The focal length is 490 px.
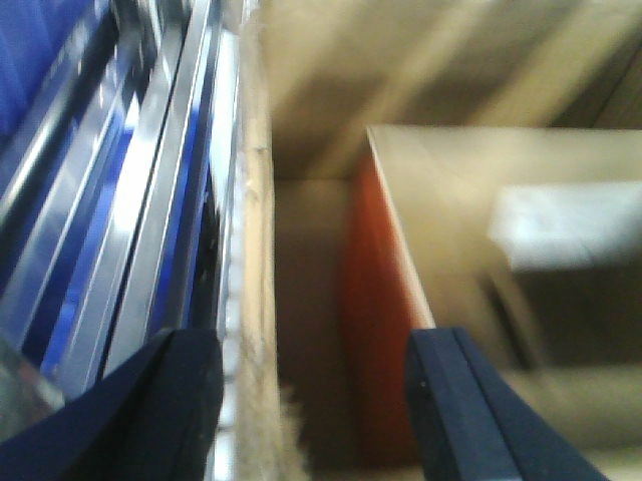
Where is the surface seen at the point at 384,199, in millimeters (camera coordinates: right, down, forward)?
(43, -10, 279)

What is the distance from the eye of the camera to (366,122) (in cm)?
43.5

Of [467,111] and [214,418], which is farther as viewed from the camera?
[467,111]

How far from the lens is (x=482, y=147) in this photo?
0.31 meters

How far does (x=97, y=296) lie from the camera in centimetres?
39.0

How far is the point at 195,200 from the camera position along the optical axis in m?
0.48

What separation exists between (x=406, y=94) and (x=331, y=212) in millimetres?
130

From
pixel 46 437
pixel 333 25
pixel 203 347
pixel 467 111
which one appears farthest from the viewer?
pixel 467 111

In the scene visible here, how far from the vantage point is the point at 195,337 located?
10.3cm

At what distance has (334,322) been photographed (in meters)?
0.39

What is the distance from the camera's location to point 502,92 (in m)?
0.43

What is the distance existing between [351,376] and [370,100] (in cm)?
21.9

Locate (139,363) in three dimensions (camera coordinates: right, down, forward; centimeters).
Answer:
(-3.1, 2.7, 9.2)

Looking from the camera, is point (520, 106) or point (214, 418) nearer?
point (214, 418)

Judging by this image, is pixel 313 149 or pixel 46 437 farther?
pixel 313 149

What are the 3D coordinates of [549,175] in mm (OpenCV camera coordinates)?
(156, -28, 325)

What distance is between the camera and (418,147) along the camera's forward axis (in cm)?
31.1

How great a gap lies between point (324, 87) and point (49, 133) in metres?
0.31

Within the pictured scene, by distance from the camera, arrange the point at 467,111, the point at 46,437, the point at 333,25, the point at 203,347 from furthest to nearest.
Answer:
1. the point at 467,111
2. the point at 333,25
3. the point at 203,347
4. the point at 46,437

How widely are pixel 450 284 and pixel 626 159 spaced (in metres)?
0.15

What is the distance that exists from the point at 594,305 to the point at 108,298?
390mm

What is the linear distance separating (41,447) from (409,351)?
68 millimetres

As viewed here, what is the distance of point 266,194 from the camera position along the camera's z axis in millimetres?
212
